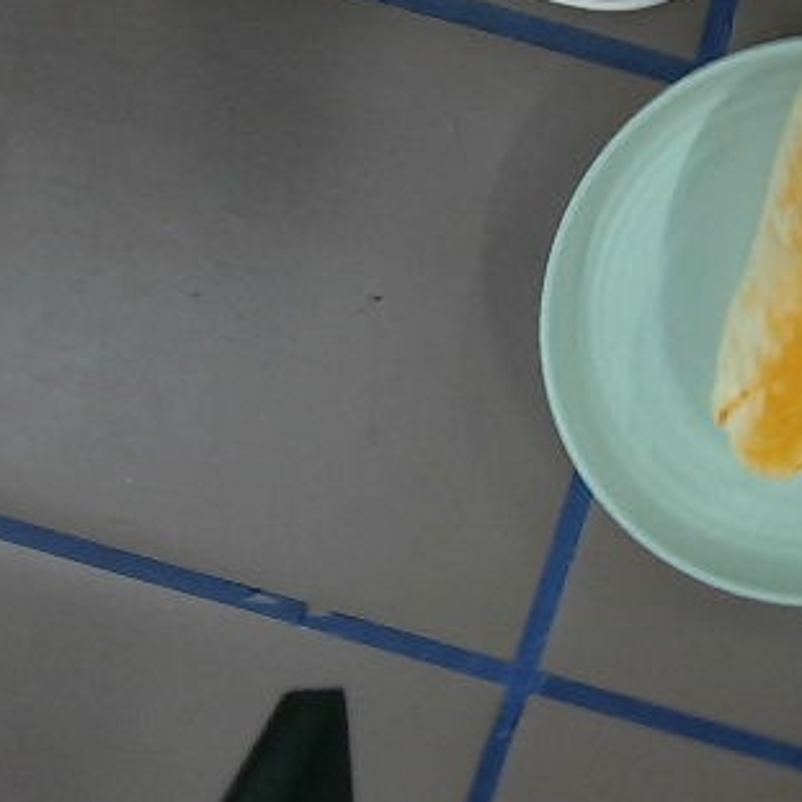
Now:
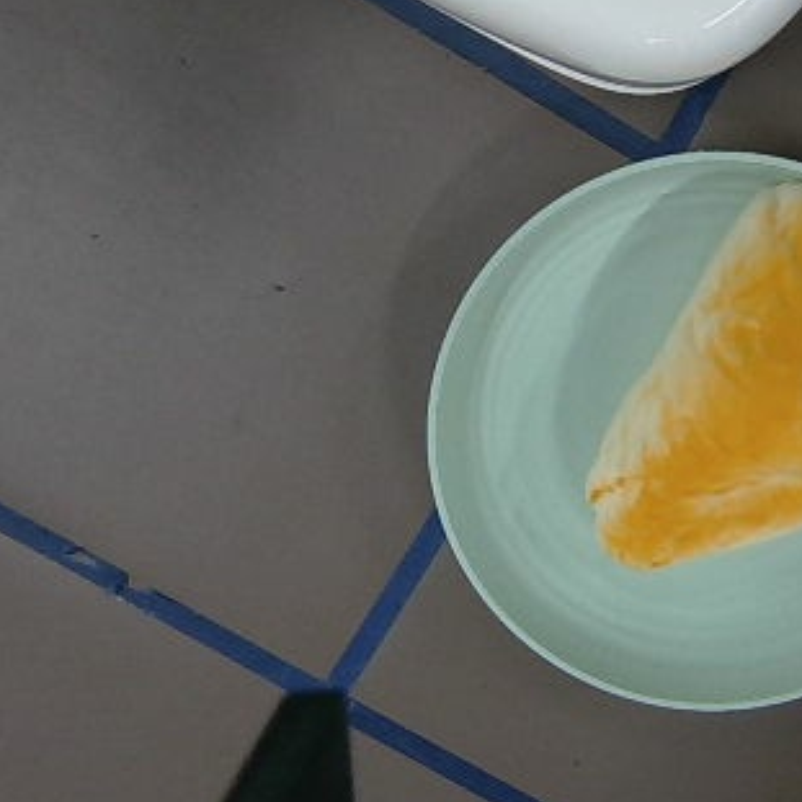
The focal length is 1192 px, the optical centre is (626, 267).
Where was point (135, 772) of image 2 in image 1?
hidden
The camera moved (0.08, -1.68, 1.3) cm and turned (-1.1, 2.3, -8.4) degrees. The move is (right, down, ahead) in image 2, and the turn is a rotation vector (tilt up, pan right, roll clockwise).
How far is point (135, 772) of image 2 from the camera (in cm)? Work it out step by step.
In image 1: hidden, so can't triangulate
Depth by eye ≈ 45.2 cm
